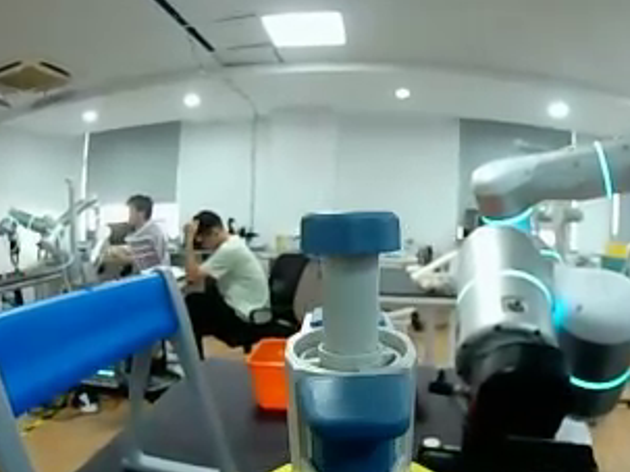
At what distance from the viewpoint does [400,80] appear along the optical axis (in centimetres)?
417.0

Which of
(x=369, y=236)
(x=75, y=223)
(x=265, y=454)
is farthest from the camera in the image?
(x=75, y=223)

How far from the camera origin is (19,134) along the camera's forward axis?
4799 mm

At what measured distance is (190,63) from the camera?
390.2 centimetres

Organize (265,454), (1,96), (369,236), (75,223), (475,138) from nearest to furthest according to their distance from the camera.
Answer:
(369,236), (265,454), (75,223), (1,96), (475,138)

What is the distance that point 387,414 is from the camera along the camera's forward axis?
0.068 m

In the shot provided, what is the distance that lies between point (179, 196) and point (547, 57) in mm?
4749

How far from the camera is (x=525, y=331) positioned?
0.325 m

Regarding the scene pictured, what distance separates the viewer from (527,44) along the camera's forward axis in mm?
3147

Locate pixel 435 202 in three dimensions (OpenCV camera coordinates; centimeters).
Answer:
(152.8, -44.8, 550.2)

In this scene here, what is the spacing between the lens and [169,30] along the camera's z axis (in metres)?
3.096

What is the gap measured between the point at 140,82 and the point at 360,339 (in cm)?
466.3

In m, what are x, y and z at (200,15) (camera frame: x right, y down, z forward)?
(-0.852, -1.651, 2.906)

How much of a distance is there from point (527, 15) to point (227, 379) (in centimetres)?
310.0

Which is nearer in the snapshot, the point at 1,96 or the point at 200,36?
the point at 200,36

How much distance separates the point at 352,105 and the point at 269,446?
505.0 centimetres

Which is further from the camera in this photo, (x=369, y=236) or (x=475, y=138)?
(x=475, y=138)

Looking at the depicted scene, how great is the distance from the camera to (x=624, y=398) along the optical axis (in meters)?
2.378

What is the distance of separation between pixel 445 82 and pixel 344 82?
101.8cm

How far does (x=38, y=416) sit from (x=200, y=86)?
342.8cm

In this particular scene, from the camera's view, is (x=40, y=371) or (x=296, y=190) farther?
(x=296, y=190)

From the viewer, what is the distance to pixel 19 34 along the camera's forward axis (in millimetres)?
2558

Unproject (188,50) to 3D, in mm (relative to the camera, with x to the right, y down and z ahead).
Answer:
(-1133, -1676, 3594)
